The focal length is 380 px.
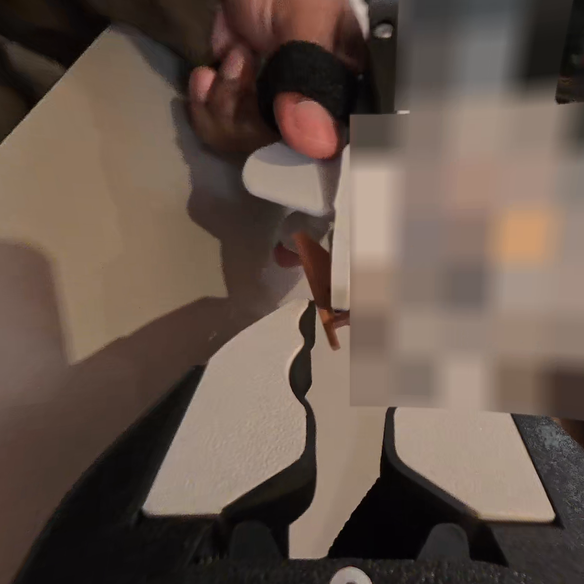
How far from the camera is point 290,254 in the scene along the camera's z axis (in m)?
0.189

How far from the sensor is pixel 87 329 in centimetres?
17.6

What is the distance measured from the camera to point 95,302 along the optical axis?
7.13 inches

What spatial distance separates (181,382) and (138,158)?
154 mm

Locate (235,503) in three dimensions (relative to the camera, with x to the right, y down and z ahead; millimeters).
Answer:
(-9, 36, 63)

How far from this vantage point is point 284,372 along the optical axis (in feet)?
0.303

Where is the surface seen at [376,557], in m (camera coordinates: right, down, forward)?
(0.050, 0.155, 0.202)

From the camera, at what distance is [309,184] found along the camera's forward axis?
14.2 centimetres

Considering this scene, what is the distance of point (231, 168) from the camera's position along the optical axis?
0.237 m

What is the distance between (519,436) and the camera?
68 mm

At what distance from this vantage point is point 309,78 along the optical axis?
0.135 meters

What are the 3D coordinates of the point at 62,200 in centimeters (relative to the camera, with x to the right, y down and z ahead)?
(-9.6, -3.7, 18.8)

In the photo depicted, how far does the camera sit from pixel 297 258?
18.8cm
